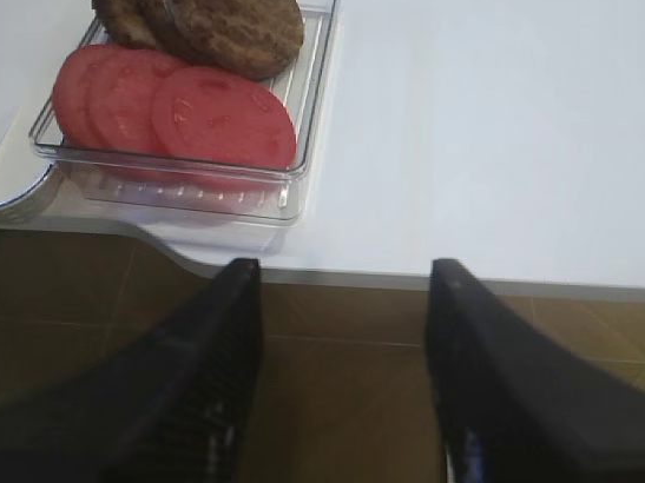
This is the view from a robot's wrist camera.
(1) How far ahead of your fingertips is the brown patty @ (232, 6), counting only the way the gripper faces? Roughly is fine.
Solution: 257 mm
(2) Camera view: the brown patty @ (232, 6) left or right of the gripper?
Solution: Left
(3) In the robot's wrist image, does the tool tip move up or down to aim at the brown patty @ (232, 6)?
Solution: Up
